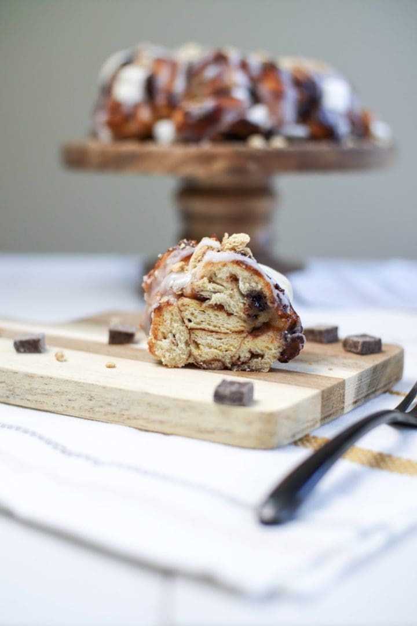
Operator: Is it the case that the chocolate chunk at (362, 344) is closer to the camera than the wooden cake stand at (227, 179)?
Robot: Yep.
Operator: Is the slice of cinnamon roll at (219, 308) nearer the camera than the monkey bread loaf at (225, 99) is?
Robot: Yep.
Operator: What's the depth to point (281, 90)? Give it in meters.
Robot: Approx. 1.108 meters.
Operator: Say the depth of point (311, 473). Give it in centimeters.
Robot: Approx. 58.0 centimeters.
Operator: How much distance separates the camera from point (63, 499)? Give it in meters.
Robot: Approx. 0.593 meters.
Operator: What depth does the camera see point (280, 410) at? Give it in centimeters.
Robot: Approx. 64.2 centimeters.
